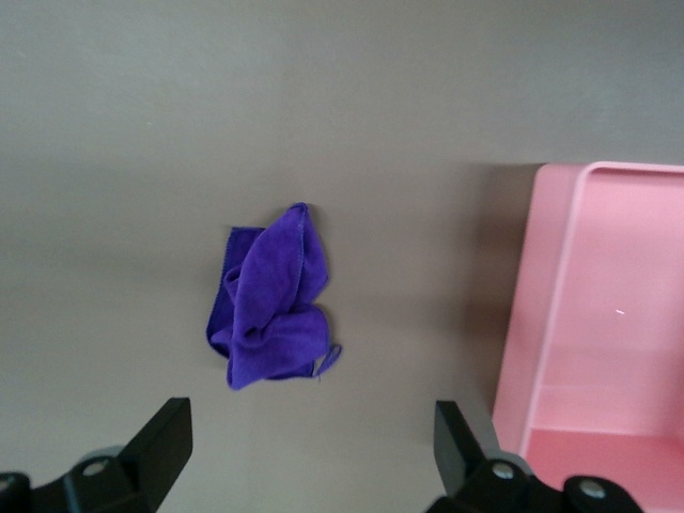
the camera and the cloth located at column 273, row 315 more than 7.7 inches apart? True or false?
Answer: true
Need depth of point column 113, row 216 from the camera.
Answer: 16.8 inches
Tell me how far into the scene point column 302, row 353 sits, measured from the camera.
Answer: 17.3 inches
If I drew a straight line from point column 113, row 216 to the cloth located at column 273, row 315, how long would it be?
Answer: 7.8 inches
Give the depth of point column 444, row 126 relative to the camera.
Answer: 15.2 inches
